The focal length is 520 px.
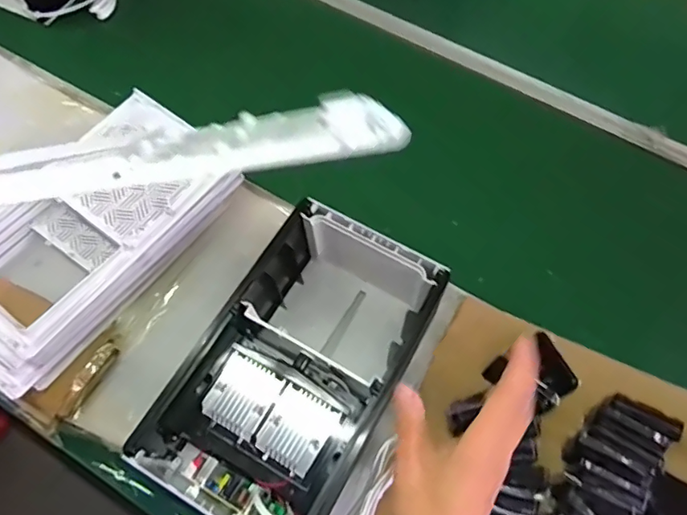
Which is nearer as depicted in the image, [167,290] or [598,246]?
[167,290]

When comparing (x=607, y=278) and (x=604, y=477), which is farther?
(x=607, y=278)

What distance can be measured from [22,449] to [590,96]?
1.609m

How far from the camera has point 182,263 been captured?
782 millimetres

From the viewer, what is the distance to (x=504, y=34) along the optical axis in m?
1.081

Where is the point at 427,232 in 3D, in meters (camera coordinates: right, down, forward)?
(0.176, -0.052, 1.058)

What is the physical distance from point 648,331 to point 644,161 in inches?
12.31

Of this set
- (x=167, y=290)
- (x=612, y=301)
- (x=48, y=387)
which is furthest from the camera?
(x=612, y=301)

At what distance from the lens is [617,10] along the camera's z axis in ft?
3.158

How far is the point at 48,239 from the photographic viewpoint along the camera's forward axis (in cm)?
76.2

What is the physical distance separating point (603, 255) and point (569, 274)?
7.0cm

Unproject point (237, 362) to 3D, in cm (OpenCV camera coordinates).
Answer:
(-11.9, 11.9, 61.0)

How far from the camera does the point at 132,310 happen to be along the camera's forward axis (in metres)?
0.754

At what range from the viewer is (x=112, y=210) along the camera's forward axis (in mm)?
712

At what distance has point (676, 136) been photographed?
2.903 ft

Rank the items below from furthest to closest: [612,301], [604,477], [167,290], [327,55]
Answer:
[327,55], [612,301], [167,290], [604,477]

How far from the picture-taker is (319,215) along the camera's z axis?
0.654m

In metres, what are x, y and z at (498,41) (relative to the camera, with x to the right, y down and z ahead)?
(0.337, -0.468, 1.088)

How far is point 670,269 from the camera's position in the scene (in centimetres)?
84.5

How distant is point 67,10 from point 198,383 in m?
0.846

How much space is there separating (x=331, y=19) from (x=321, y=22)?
0.024 metres

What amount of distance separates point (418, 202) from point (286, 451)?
2.047 feet
